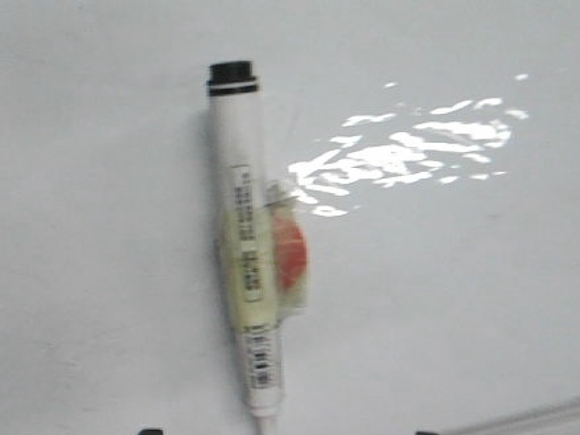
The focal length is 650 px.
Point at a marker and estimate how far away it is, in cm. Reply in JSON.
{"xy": [249, 263], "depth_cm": 20.3}
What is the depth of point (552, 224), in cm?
23.5
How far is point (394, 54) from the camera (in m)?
0.215
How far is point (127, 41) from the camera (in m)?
0.206
